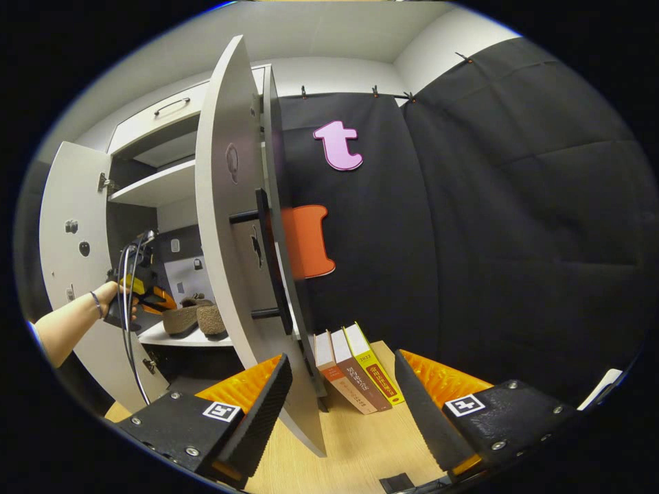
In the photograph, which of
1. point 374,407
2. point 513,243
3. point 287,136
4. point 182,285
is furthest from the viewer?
point 287,136

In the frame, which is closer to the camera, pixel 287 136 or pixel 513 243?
pixel 513 243

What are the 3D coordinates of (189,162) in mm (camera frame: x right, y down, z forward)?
(-355, -244, 434)

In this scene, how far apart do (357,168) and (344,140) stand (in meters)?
0.167

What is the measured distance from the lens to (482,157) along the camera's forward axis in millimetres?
643

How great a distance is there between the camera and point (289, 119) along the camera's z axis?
0.870 m

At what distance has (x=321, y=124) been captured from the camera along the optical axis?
0.883m

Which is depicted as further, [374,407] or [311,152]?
[311,152]

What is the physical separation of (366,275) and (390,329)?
314 millimetres

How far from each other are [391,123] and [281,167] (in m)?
0.784

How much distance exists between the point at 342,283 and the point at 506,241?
0.681 meters

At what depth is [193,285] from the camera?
2.313ft

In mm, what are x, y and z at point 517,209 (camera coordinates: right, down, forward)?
(664, -158, 560)

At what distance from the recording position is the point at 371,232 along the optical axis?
895mm

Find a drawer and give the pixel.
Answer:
(151, 120)

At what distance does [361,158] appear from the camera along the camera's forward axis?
89.7 cm

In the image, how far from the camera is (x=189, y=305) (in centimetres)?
53.4

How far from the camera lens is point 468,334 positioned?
0.772m
